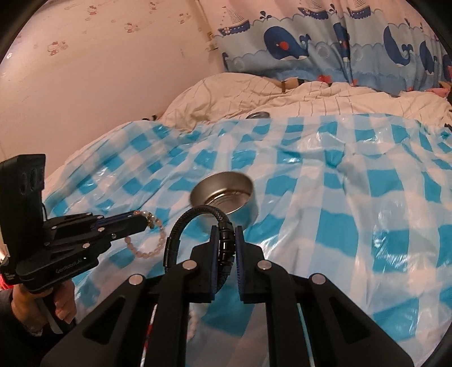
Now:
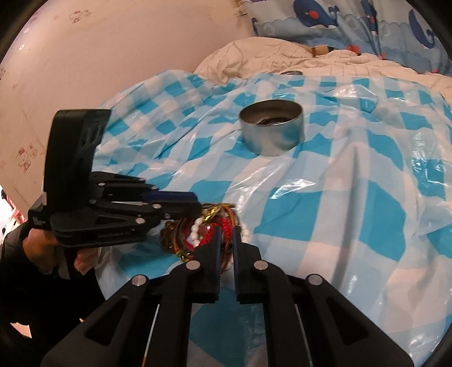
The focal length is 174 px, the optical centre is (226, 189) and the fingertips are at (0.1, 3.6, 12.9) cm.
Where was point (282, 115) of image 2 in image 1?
[237, 187]
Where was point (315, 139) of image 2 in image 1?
[265, 221]
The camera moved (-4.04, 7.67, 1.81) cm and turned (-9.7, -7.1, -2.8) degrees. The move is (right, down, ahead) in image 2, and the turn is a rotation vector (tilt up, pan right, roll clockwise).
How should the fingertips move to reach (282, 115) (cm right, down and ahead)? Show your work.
Same point in image 1: (237, 187)
Lens distortion: too large to triangulate
Estimated depth ~ 26.3 cm
Right of the camera ~ 9.3 cm
Down from the camera ~ -12.5 cm
From the fingertips = (right, down, depth) - fingertips = (9.3, -12.5, 26.3) - (0.1, 3.6, 12.9) = (9.2, -16.1, 13.4) cm
Is that point where the fingertips would close? no
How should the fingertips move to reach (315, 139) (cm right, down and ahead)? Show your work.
Same point in image 1: (265, 221)
Lens distortion: too large to triangulate
Estimated depth ~ 20.8 cm
Right of the camera ~ 12.0 cm
Down from the camera ~ -6.8 cm
From the fingertips = (right, down, depth) - fingertips = (12.0, -6.8, 20.8) - (0.1, 3.6, 12.9) = (11.9, -10.4, 7.9) cm
Is that point where the fingertips would close? no
